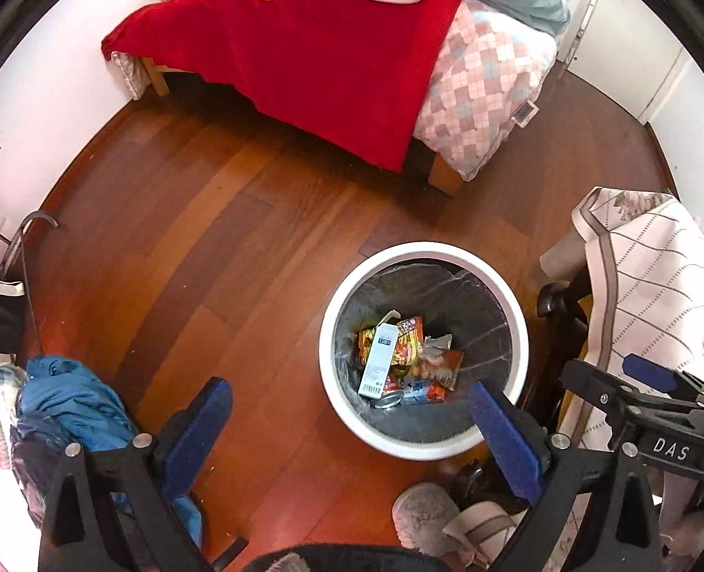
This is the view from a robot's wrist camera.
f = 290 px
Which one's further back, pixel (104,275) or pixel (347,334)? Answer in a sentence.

Pixel (104,275) is further.

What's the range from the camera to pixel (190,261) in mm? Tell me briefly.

Somewhere near 645 mm.

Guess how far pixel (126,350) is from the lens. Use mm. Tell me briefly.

562 mm, roughly.

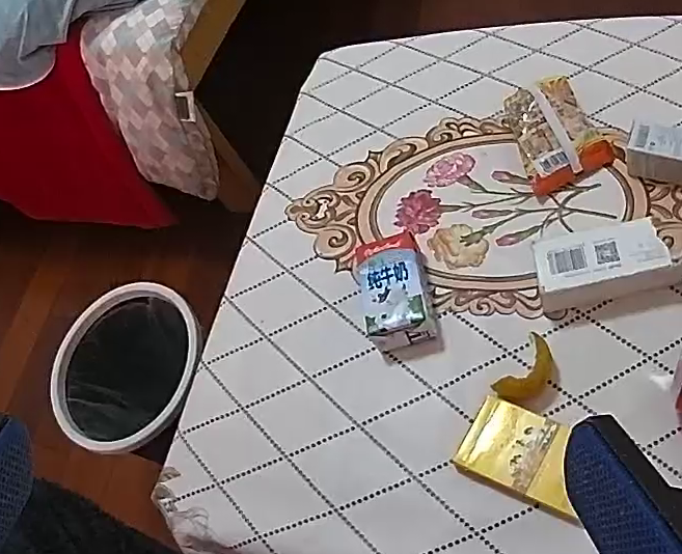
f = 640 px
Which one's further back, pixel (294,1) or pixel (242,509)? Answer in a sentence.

Pixel (294,1) is further.

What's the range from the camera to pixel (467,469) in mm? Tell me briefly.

Somewhere near 422 mm.

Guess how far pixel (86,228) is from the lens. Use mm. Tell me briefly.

1490 mm, roughly.

